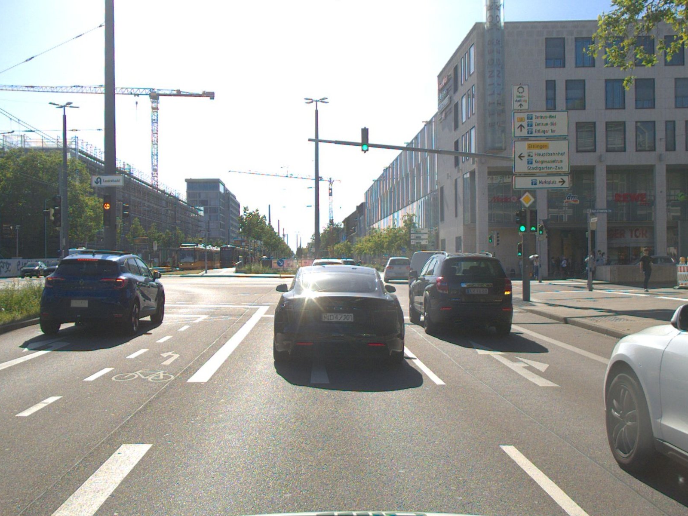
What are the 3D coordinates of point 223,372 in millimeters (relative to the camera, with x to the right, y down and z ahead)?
(-1653, 1502, 9518)

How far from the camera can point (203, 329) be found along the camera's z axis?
594 inches

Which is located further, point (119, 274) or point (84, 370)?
point (119, 274)

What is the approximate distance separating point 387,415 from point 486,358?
183 inches

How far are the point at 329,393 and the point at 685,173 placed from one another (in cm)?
6420

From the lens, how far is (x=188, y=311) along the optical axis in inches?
780

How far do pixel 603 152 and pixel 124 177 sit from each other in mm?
47009

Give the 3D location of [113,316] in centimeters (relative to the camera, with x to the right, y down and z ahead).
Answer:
(-438, 107, 1314)

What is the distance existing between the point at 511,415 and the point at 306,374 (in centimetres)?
316

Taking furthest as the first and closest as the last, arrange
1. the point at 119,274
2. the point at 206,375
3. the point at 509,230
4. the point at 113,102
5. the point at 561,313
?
the point at 509,230 → the point at 113,102 → the point at 561,313 → the point at 119,274 → the point at 206,375

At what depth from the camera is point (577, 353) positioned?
12073 mm

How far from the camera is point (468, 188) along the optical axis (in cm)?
6389

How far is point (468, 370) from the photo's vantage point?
1006 cm

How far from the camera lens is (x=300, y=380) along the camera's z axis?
351 inches

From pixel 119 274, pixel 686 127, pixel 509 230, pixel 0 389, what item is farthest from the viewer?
pixel 509 230

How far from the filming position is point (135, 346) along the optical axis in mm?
12057

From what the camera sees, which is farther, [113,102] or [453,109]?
[453,109]

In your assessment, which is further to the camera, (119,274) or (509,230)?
(509,230)

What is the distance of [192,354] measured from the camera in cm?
1118

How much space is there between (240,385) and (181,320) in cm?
869

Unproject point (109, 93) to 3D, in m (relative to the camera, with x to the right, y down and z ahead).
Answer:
(-8.54, -5.71, 25.11)

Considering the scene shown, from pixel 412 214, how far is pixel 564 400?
69642mm

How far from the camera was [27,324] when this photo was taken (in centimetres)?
1466
